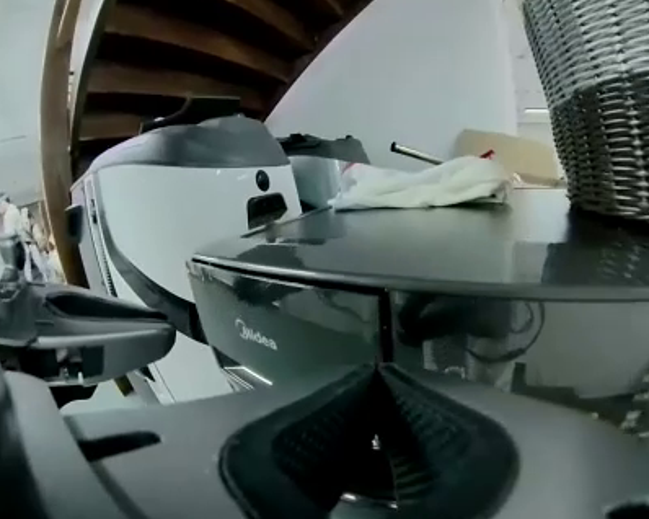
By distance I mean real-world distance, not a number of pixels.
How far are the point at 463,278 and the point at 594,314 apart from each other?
63mm

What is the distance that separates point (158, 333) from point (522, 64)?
4.391m

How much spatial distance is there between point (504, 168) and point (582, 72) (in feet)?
0.561

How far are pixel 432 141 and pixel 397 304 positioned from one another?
1.532m

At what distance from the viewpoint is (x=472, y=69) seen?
40.45 inches

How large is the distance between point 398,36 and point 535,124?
314.8 cm

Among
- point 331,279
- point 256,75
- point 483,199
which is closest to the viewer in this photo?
point 331,279

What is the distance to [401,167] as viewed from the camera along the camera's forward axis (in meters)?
1.453

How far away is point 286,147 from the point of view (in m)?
1.090

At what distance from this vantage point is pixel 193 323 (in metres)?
0.508

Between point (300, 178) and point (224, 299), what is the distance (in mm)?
1004

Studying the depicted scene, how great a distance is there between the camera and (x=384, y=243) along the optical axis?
17.5 cm

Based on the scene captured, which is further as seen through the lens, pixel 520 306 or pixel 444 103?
pixel 444 103

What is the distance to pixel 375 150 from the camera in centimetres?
148.6

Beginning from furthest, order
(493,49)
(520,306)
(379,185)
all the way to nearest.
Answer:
(493,49) > (379,185) > (520,306)

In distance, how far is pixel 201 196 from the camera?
0.477m

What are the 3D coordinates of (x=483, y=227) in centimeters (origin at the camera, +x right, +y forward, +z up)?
(13.2, 17.6, 2.6)

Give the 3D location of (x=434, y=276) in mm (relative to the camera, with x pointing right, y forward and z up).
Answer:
(52, 109, -9)

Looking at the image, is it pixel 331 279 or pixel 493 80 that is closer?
pixel 331 279

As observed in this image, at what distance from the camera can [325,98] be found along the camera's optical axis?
1.490 metres

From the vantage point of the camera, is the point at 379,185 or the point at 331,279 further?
the point at 379,185

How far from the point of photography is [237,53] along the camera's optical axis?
111.9 centimetres

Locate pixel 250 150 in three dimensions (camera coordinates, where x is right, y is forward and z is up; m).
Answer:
(-0.191, 0.581, 0.263)
